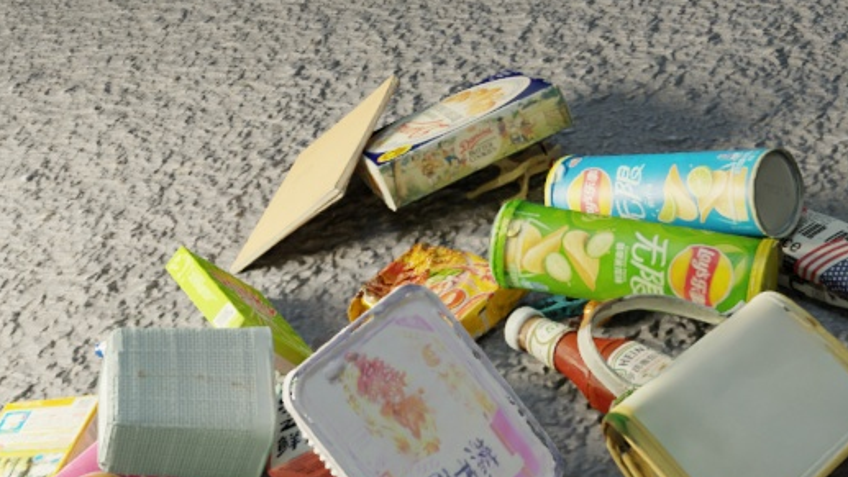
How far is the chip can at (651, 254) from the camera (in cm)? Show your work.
Edges: (490, 239), (778, 285)
Real span parallel to the image plane ≈ 22.2 cm
Span in the image = √((778 − 490)² + (285 − 239)²) = 292 px
Focal length ≈ 1510 px
Distance = focal length × real span / span in the image = 1510 × 22.2 / 292 = 114.8 cm
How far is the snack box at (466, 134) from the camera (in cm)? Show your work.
Edges: (366, 178), (558, 87)
Real span parallel to the image plane ≈ 19.6 cm
Span in the image = √((558 − 366)² + (178 − 87)²) = 212 px
Distance = focal length × real span / span in the image = 1510 × 19.6 / 212 = 139.6 cm
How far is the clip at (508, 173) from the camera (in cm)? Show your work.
Edges: (465, 198), (561, 148)
Real span parallel to the image plane ≈ 9.9 cm
Span in the image = √((561 − 465)² + (198 − 148)²) = 108 px
Distance = focal length × real span / span in the image = 1510 × 9.9 / 108 = 138.4 cm
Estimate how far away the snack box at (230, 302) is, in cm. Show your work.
Edges: (168, 260), (306, 357)
Real span parallel to the image plane ≈ 13.8 cm
Span in the image = √((306 − 168)² + (357 − 260)²) = 169 px
Distance = focal length × real span / span in the image = 1510 × 13.8 / 169 = 123.3 cm
